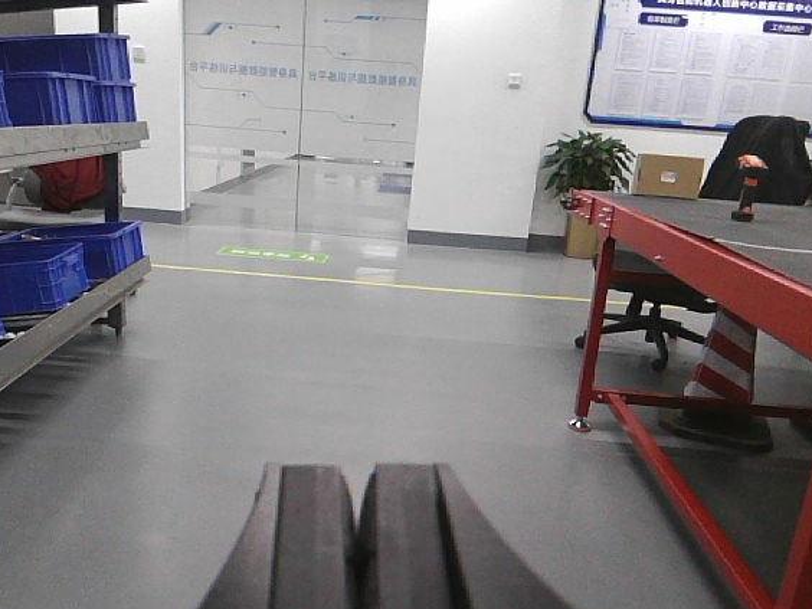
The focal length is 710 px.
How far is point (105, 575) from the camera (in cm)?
152.1
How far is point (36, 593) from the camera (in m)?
1.46
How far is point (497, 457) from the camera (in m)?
2.14
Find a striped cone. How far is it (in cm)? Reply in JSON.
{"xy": [723, 375], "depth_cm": 231.0}
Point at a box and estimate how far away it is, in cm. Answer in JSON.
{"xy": [662, 176], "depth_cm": 256.5}
